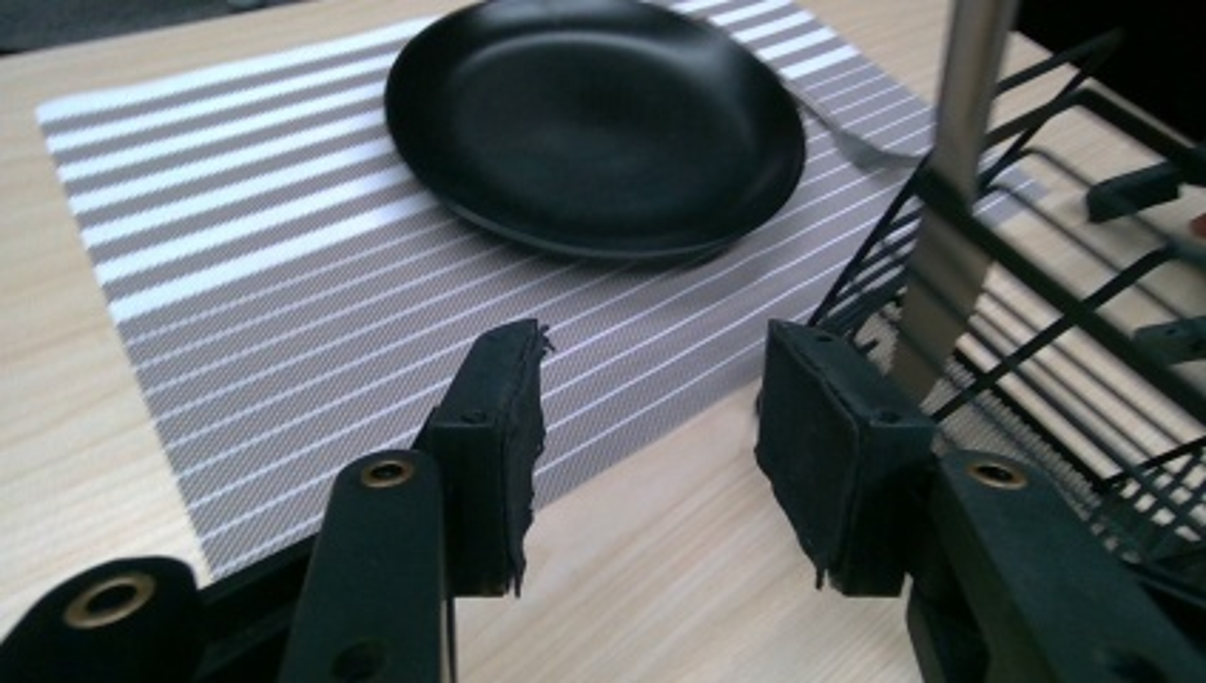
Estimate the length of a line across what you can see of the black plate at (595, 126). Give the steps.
Actual size ≈ 20.1 cm
Edge pixels: (391, 129), (800, 129)
Apparent size = 800 - 391 = 409 px
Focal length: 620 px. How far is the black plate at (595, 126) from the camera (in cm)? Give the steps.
Depth = focal length · actual size / apparent size = 620 · 20.1 / 409 = 30.5 cm
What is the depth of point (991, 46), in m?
0.11
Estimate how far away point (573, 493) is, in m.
0.22
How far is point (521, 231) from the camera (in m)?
0.25
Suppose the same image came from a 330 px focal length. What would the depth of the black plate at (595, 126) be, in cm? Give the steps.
Depth = focal length · actual size / apparent size = 330 · 20.1 / 409 = 16.2 cm
